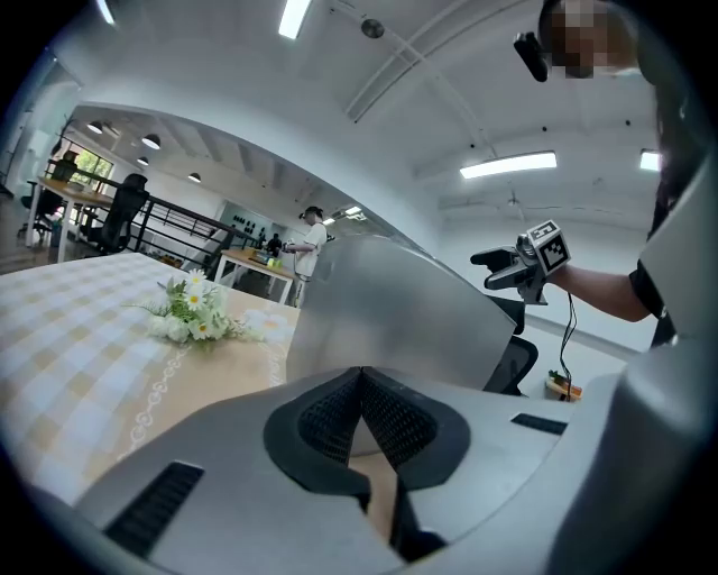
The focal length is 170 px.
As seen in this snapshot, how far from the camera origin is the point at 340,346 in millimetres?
137

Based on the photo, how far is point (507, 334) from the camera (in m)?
0.233

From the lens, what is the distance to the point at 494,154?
1596mm

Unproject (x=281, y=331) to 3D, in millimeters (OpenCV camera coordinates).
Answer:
(-225, 131, 453)

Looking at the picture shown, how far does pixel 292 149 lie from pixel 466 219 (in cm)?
377.3

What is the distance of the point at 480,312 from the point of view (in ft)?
0.532

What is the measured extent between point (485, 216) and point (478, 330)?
413.5cm

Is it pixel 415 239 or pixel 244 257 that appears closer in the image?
pixel 244 257

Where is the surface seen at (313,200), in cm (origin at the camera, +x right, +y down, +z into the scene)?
(-138.6, -258.9, 470.1)

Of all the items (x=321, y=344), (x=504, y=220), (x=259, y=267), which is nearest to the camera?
(x=321, y=344)

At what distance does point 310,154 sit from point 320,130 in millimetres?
490

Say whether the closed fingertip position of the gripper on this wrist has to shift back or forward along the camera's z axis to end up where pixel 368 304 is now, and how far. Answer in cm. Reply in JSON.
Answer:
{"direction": "forward", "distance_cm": 2.2}

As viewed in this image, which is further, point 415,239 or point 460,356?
point 415,239

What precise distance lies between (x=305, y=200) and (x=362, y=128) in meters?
2.916

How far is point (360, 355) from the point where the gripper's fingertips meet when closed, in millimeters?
24

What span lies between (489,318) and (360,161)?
3318mm

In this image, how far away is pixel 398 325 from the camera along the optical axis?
13.0cm

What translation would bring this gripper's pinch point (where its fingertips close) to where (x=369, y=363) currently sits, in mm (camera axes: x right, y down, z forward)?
(0, 10, 23)

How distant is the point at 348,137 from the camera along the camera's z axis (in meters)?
2.383

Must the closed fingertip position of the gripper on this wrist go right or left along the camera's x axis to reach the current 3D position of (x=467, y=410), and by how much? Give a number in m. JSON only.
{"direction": "right", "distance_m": 0.036}

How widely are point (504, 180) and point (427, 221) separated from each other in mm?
1792

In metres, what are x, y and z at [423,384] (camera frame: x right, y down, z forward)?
(0.034, 0.052, 0.079)

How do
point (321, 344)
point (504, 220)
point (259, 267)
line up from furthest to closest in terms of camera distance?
point (504, 220) → point (259, 267) → point (321, 344)

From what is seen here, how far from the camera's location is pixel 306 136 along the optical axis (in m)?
2.098

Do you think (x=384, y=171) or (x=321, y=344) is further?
(x=384, y=171)

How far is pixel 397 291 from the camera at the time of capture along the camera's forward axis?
128 mm

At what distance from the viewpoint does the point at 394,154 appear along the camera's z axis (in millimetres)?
2828
